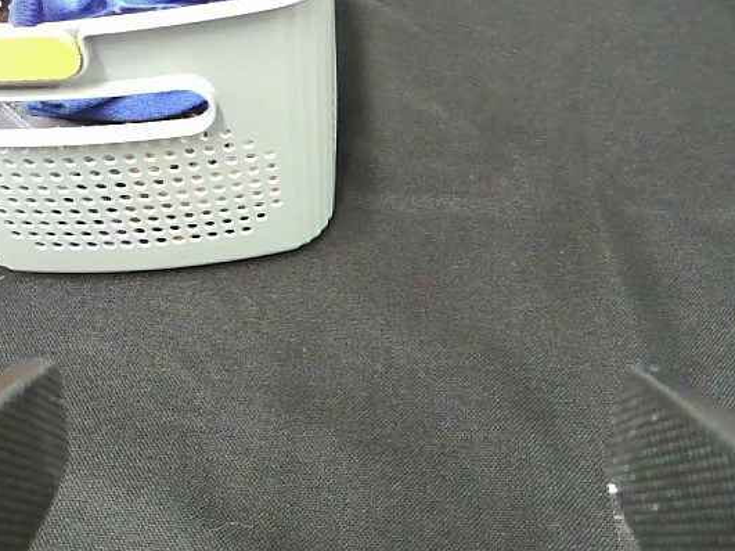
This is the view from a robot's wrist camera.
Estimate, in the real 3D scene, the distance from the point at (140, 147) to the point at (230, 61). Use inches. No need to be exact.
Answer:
~3 inches
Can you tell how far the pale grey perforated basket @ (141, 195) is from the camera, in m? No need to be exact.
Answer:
That's 0.38 meters.
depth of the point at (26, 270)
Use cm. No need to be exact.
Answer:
Maybe 43 centimeters.
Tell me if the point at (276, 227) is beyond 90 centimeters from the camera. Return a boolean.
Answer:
false
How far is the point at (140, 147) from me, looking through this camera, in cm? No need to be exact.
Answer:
Estimated at 34 centimeters.
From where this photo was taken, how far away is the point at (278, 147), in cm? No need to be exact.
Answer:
It's about 37 centimeters away.
